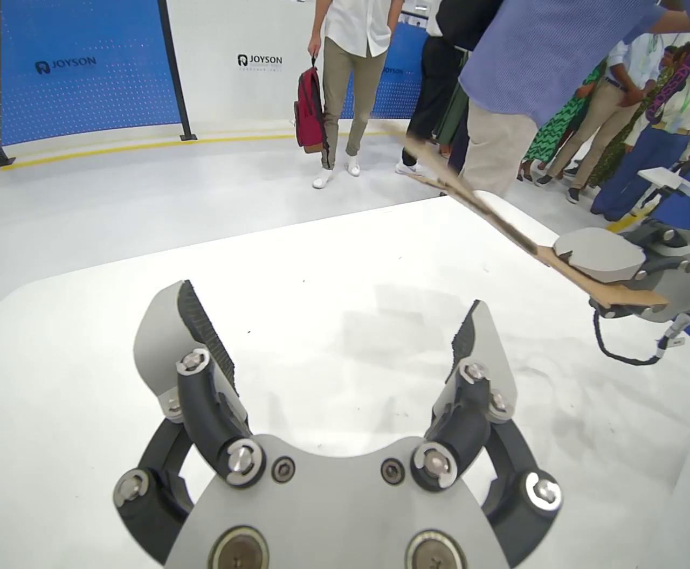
### The surface at (290, 12) or the surface at (261, 358), farther from camera?
surface at (290, 12)

### Find the depth of the surface at (394, 348). I need it in m.
0.33

### Is the surface at (560, 129) at less than 1.8 m from the camera?
No

### Is the surface at (400, 72) farther from the camera than the surface at (392, 406), or is it the other way around?
surface at (400, 72)

### Let me know the depth of the surface at (566, 203). I need it in m.
2.50

### What's the straight distance from the surface at (400, 72) over to the surface at (566, 203)? I need it in m.
2.18

